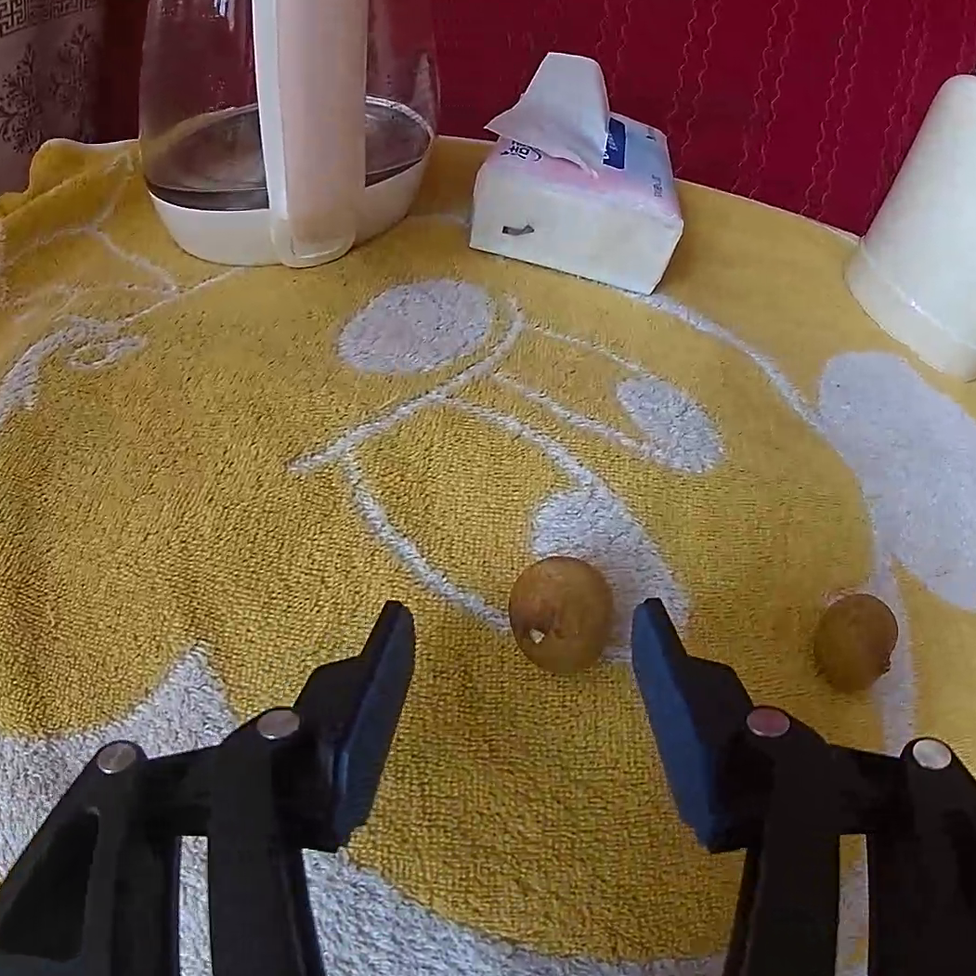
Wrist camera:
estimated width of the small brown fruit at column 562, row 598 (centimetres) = 2.4
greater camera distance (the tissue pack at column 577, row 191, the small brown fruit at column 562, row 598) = tissue pack
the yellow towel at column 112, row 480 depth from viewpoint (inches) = 5.5
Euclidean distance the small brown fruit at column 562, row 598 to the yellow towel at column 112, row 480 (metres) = 0.134
